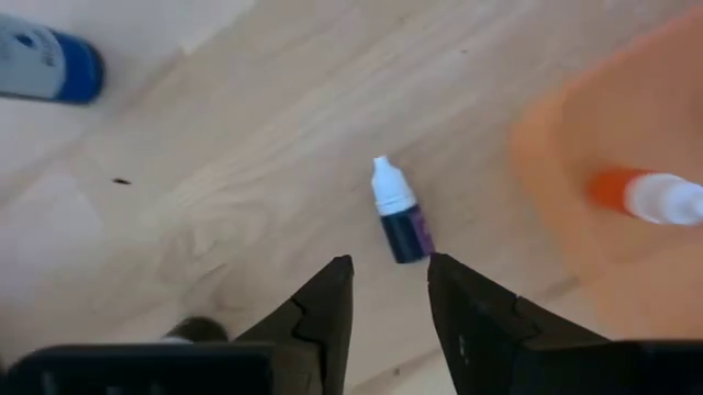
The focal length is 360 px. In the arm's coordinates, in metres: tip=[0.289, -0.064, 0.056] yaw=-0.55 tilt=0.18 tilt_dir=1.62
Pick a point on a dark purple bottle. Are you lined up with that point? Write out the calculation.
Dark purple bottle: at (401, 223)
Going straight down, the gripper lands at: (389, 220)
Offset right in the image ≈ 0.006 m
Offset up in the image ≈ -0.001 m
Image right, in the arm's axes = (cos(yaw), sin(yaw)) = (cos(-0.55), sin(-0.55)) = (0.853, -0.523)
Image up, in the arm's axes = (-sin(yaw), cos(yaw)) = (0.523, 0.853)
Move = offset right × image right + offset up × image up = 0.006 × (0.853, -0.523) + (-0.001) × (0.523, 0.853) = (0.005, -0.004) m
New position = tip + move = (0.289, -0.064) + (0.005, -0.004) = (0.294, -0.068) m
Length of the move = √(0.005² + (-0.004)²) = 0.006 m
Lined up (within 0.02 m)? 0.006 < 0.02, so yes
